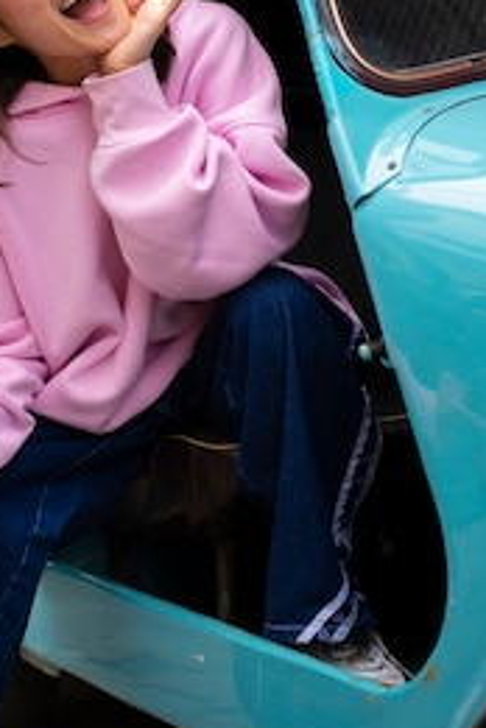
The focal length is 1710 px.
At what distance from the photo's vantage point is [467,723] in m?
1.84

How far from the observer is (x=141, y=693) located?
259 cm

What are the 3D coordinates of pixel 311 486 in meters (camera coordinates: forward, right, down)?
(2.27, 0.09, 0.16)

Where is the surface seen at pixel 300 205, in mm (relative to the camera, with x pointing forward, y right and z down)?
(2352, 79, -220)

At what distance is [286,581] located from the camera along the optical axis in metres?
2.26

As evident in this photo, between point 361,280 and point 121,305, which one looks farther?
point 361,280

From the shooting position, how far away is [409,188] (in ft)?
6.62

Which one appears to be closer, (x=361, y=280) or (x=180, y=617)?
(x=180, y=617)

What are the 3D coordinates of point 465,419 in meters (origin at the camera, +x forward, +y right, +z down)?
(1.89, 0.24, 0.06)

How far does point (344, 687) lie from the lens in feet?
6.96

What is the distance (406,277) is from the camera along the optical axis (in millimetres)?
1969

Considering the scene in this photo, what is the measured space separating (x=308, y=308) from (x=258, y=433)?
184 millimetres

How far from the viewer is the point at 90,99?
231cm

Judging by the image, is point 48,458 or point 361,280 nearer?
point 48,458

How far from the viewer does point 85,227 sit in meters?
2.42

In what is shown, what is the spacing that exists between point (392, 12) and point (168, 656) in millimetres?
968

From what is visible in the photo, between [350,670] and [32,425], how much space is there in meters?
0.57

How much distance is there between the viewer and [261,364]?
7.51ft

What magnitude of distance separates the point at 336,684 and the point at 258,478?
314 mm

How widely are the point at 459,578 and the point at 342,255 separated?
53.8 inches

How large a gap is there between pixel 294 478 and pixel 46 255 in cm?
50
